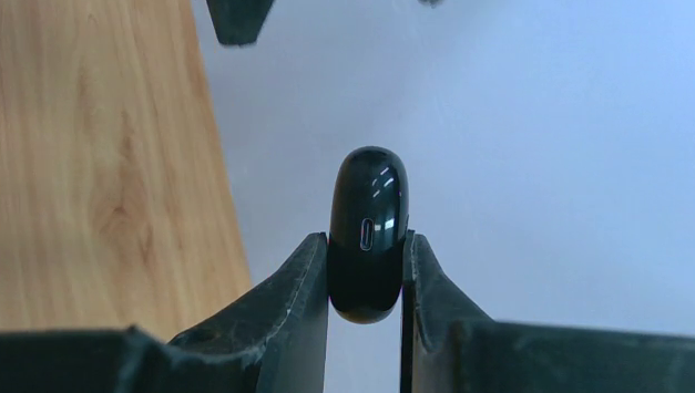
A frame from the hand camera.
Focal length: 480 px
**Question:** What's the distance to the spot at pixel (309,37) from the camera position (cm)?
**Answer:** 50.5

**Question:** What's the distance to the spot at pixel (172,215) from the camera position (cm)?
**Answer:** 42.2

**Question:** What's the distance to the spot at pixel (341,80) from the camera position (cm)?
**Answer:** 48.8

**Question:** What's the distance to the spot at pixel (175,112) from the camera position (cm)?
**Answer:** 47.1

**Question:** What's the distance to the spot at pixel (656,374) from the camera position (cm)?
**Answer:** 3.0

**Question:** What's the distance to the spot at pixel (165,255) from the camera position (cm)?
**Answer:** 39.9

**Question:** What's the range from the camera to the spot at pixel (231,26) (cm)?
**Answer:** 16.0

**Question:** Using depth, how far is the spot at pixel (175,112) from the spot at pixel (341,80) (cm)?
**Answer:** 16.6

